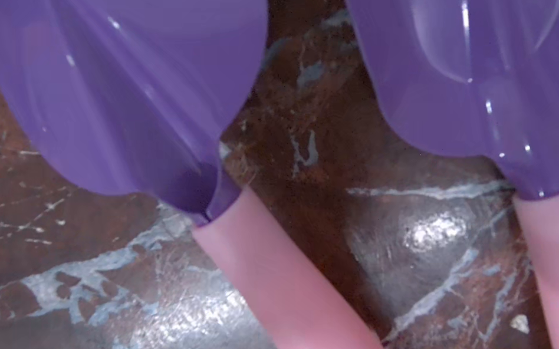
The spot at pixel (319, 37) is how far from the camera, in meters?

0.11m

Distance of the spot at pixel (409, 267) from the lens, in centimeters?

12cm

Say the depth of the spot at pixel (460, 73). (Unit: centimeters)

9cm

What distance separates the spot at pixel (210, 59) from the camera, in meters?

0.08m

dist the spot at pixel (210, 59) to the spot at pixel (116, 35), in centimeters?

2cm

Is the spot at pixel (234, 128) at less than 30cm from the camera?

Yes

